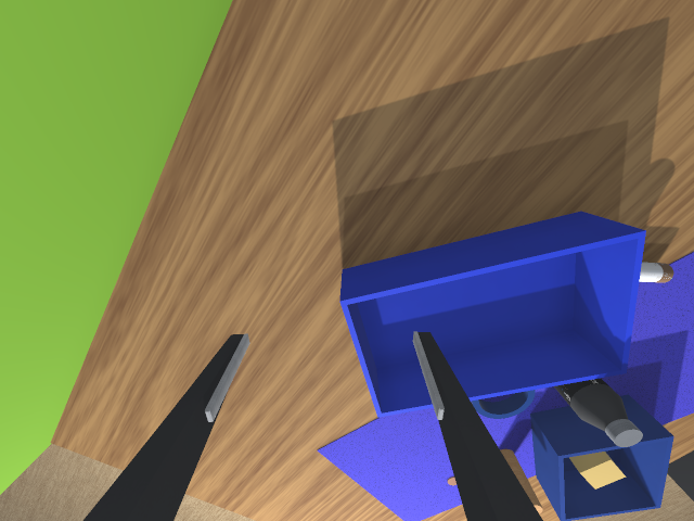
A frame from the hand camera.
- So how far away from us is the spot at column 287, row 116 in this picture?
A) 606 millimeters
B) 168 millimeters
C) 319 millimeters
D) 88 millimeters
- C
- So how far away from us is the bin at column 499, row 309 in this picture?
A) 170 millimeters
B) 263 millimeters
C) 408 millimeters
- C
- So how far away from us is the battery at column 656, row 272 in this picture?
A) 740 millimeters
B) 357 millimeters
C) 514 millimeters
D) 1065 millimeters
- B
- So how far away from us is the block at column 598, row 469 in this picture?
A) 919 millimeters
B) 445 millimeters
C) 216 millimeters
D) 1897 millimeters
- B
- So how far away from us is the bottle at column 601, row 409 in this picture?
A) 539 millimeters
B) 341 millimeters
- B
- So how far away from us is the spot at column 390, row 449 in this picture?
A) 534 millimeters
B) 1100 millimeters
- A
